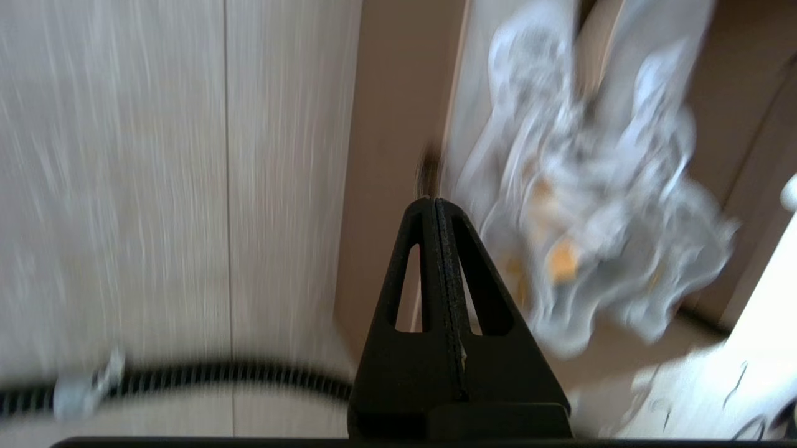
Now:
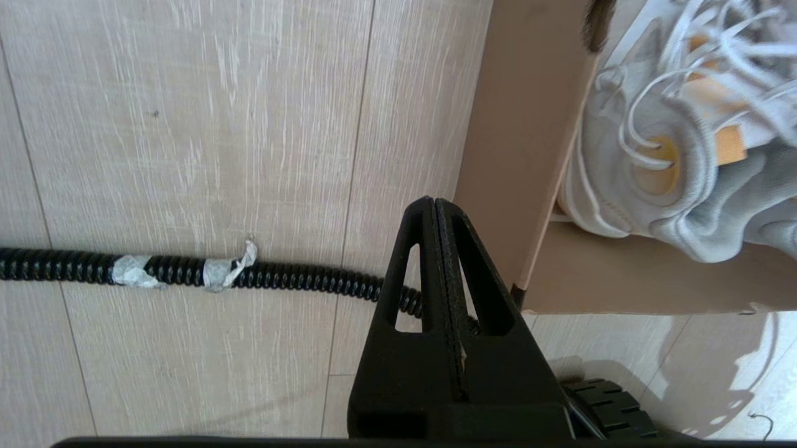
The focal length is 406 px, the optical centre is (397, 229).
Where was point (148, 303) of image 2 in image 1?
out of view
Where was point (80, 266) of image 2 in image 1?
out of view
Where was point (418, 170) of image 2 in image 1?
[302, 245]
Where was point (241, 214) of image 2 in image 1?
[99, 322]
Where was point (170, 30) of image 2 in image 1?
out of view
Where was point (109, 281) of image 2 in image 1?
out of view
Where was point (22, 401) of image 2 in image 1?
out of view
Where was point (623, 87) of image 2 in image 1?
moved
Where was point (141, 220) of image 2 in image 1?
out of view
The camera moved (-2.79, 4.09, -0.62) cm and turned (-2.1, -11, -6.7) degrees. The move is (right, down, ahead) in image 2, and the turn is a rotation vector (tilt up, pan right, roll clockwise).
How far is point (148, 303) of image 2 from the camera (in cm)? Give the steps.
Match in image 1: out of view, so can't triangulate
Depth by eye ≈ 31.4 cm
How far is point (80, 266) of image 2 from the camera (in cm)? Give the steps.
Match in image 1: out of view, so can't triangulate
Depth by eye ≈ 27.0 cm
